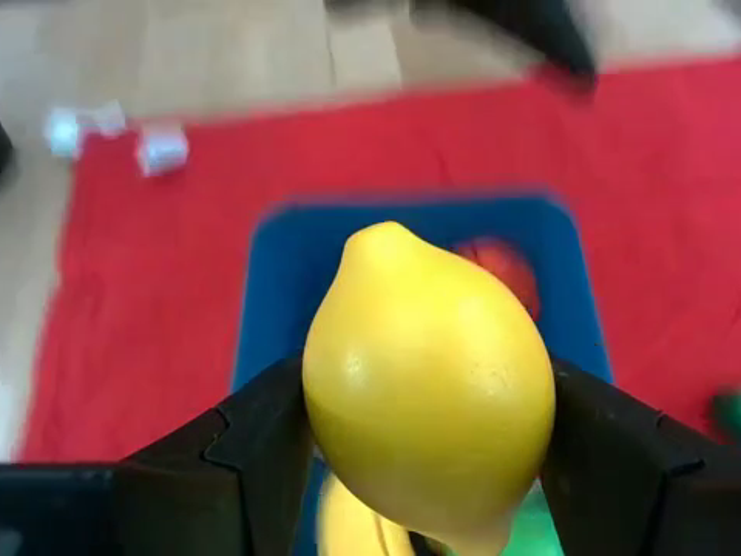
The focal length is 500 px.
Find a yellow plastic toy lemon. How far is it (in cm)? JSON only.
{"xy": [428, 379], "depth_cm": 7.7}
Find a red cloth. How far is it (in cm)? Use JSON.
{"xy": [717, 201], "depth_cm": 27.0}
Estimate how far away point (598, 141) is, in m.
0.30
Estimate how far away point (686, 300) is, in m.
0.24
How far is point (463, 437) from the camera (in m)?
0.08
